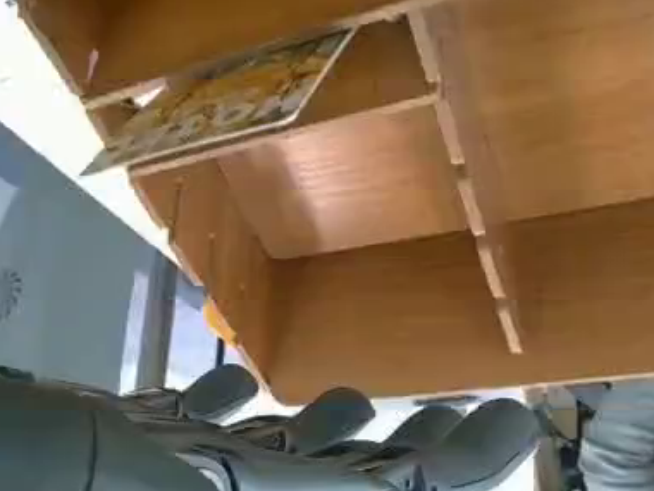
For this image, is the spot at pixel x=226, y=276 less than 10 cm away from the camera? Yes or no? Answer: no
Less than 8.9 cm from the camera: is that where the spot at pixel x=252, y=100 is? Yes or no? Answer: no
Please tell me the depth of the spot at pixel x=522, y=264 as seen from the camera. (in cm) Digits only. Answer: 27.4
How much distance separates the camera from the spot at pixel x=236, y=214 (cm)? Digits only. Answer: 29.3
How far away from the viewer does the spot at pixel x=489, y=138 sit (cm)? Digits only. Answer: 25.8
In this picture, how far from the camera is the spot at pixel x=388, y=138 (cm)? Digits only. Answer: 26.5
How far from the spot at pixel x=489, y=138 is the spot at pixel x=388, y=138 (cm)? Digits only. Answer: 3.5
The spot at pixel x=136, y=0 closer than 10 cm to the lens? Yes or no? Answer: no
